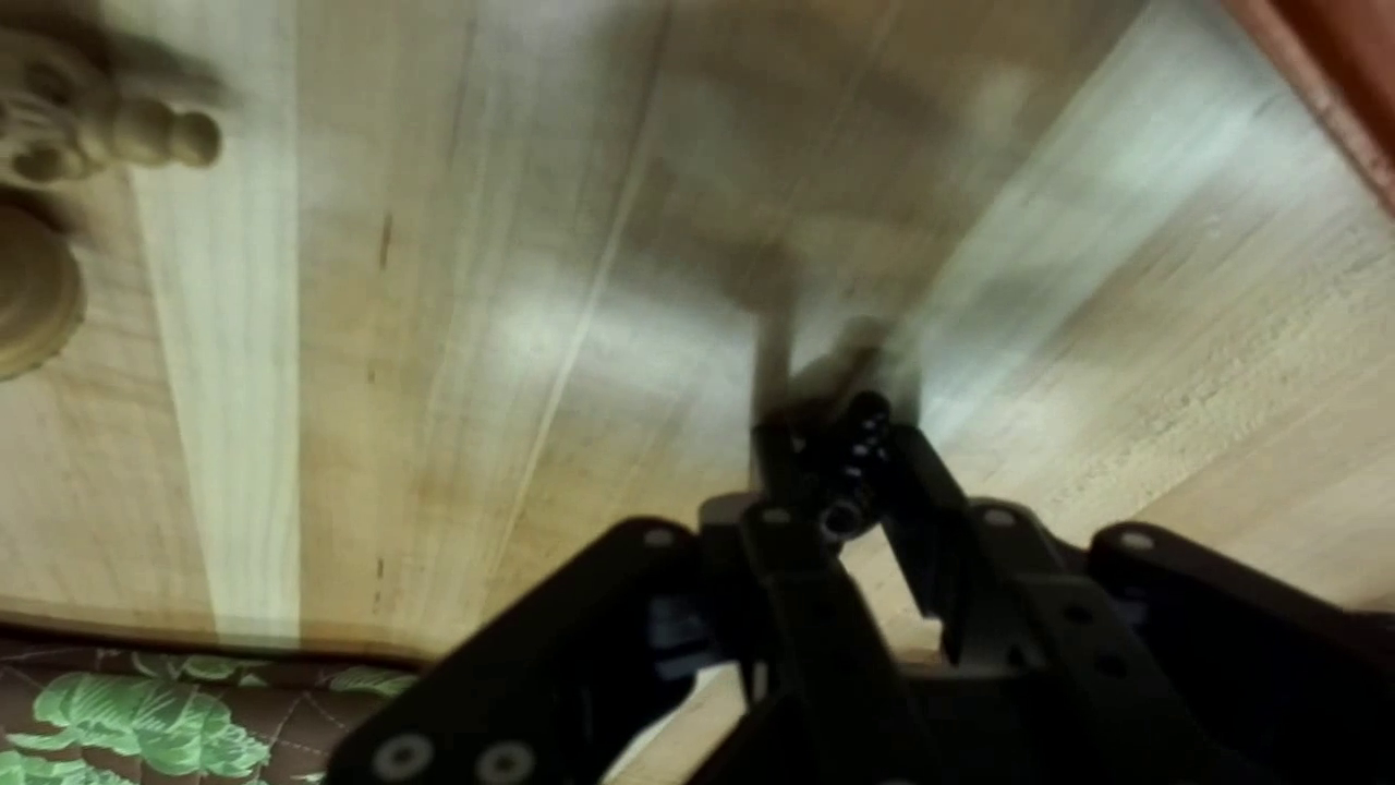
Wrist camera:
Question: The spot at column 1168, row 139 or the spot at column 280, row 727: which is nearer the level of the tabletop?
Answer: The spot at column 1168, row 139.

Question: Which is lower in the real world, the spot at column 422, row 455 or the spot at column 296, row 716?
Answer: The spot at column 422, row 455.

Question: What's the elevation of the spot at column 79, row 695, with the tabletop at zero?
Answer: Roughly 2 cm.

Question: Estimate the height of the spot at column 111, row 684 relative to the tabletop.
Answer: Roughly 2 cm.

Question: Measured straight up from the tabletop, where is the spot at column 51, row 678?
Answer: Roughly 2 cm.

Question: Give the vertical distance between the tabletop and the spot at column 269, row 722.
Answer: Roughly 2 cm.

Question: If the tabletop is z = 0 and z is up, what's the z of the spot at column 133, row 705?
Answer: Roughly 2 cm.

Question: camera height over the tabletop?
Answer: Roughly 11 cm.

